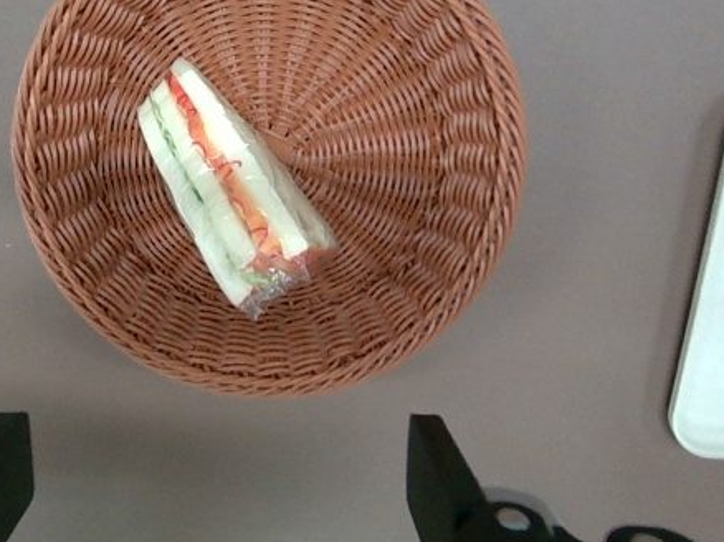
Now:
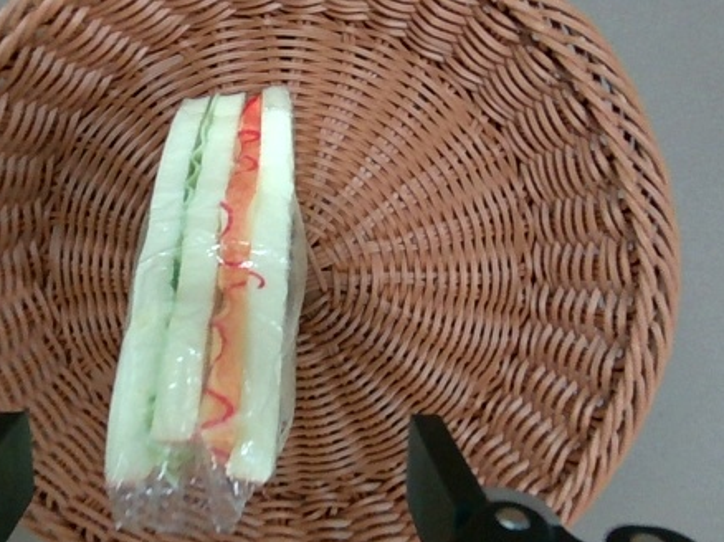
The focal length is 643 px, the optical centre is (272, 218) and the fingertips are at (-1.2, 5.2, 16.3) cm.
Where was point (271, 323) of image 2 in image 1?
[255, 176]
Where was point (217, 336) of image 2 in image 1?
[236, 204]
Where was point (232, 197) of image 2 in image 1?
[195, 135]
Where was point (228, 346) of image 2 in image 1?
[243, 203]
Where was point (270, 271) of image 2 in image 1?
[239, 155]
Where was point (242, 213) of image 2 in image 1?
[205, 138]
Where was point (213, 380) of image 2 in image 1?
[250, 224]
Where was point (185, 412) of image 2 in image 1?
[247, 247]
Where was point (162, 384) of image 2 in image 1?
[227, 244]
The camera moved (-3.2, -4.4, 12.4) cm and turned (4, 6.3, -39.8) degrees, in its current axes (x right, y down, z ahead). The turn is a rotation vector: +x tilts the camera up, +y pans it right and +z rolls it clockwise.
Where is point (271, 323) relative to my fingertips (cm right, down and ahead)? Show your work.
Same point in image 1: (255, 176)
Lens distortion: small
Corrected for the turn = (255, 176) rotated by (-4, -6.3, 39.8) degrees = (206, 193)
Parallax in y = 193 - 323 = -130 px
Pixels from centre = 193 - 218 = -25 px
Depth = (focal length * move down - pixels from centre * move ahead) / parallax = (643 * (-4.4) - (-25) * 12.4) / (-130) = (-2829.2 - (-310)) / (-130) = -2519.2 / (-130) = 19.4 cm
Right of the camera = (x - centre x) * depth / focal length = (271 - 272) * 19.4 / 643 = 0.0 cm
Down from the camera = (y - centre y) * depth / focal length = (323 - 218) * 19.4 / 643 = 3.2 cm
From the fingertips = (right, down, depth) - fingertips = (0.0, 3.2, 19.4) - (-1.2, 5.2, 16.3) = (1.2, -2.0, 3.1) cm
Between the fingers? no
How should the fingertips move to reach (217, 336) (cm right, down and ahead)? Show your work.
Same point in image 1: (236, 204)
Lens distortion: small
Corrected for the turn = (236, 204) rotated by (-4, -6.3, 39.8) degrees = (172, 202)
Parallax in y = 202 - 336 = -134 px
Pixels from centre = 202 - 218 = -16 px
Depth = (focal length * move down - pixels from centre * move ahead) / parallax = (643 * (-4.4) - (-16) * 12.4) / (-134) = (-2829.2 - (-198.4)) / (-134) = -2630.8 / (-134) = 19.6 cm
Right of the camera = (x - centre x) * depth / focal length = (217 - 272) * 19.6 / 643 = -1.7 cm
Down from the camera = (y - centre y) * depth / focal length = (336 - 218) * 19.6 / 643 = 3.6 cm
From the fingertips = (right, down, depth) - fingertips = (-1.7, 3.6, 19.6) - (-1.2, 5.2, 16.3) = (-0.5, -1.6, 3.3) cm
Between the fingers? no
